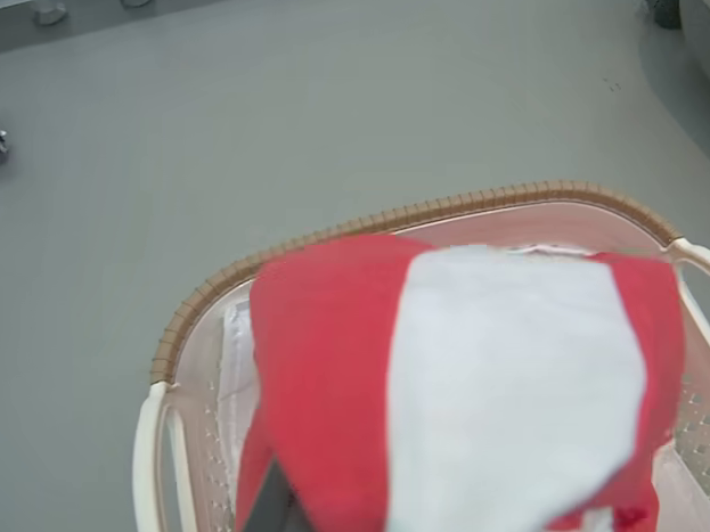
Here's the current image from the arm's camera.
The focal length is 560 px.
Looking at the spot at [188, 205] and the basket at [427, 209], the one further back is the spot at [188, 205].
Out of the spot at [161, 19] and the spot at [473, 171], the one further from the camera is the spot at [161, 19].
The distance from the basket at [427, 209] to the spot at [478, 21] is 40.0 centimeters.
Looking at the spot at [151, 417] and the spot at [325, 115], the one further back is the spot at [325, 115].
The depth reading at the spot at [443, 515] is 6.5 centimeters.
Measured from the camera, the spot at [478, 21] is 62.1 centimeters away.
